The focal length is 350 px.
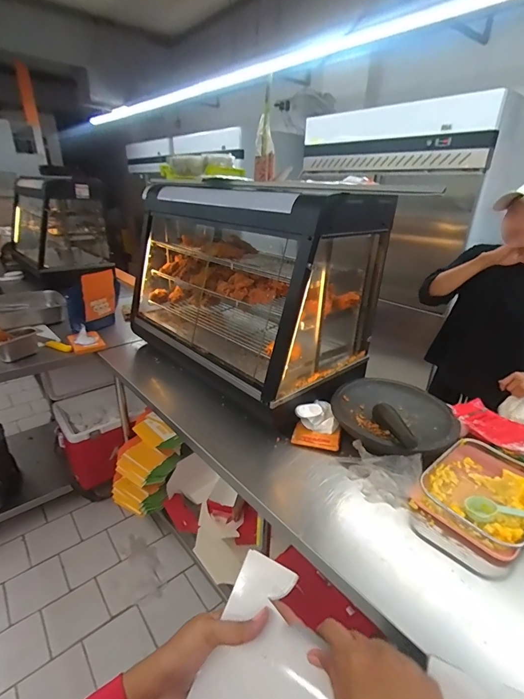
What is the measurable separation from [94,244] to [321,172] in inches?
59.59

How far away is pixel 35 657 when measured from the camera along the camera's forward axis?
1136 millimetres

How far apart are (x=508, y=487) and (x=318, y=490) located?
0.430 m

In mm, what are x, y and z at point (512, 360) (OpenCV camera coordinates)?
(808, 36, 1151)

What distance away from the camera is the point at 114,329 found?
163.8 cm

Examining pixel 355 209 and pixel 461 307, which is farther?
pixel 461 307

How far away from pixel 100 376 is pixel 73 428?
25.1 cm

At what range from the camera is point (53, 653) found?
114.8cm

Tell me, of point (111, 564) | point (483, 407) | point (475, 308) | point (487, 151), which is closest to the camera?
point (483, 407)

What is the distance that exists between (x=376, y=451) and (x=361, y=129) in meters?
1.815

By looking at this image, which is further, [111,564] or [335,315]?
[111,564]

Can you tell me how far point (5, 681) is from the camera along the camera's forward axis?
1074mm

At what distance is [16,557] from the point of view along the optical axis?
4.619ft

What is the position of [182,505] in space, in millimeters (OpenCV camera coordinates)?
(-309, 607, 1367)

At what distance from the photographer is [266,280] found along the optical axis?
1.198 m

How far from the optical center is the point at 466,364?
1.228 m

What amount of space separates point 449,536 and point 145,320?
3.987 feet

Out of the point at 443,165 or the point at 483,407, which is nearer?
the point at 483,407

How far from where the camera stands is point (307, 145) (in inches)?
84.99

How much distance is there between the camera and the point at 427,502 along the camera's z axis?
777mm

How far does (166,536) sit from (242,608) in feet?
4.397

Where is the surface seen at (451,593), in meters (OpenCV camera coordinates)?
(0.335, 0.432, 0.624)

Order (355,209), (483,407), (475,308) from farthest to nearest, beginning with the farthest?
(475,308) → (483,407) → (355,209)
